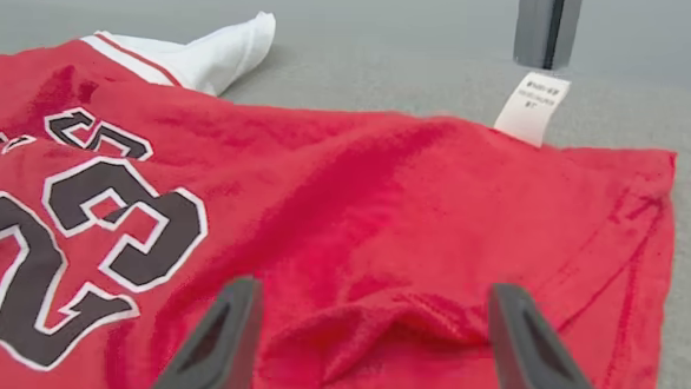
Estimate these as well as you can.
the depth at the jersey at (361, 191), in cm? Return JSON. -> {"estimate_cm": 23.2}
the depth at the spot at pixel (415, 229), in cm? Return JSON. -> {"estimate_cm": 21.8}
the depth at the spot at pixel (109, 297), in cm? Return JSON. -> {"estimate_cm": 19.5}
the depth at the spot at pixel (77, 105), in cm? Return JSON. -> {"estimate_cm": 29.1}
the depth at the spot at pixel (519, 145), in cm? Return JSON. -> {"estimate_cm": 25.2}
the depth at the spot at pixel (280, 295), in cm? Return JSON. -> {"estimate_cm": 19.9}
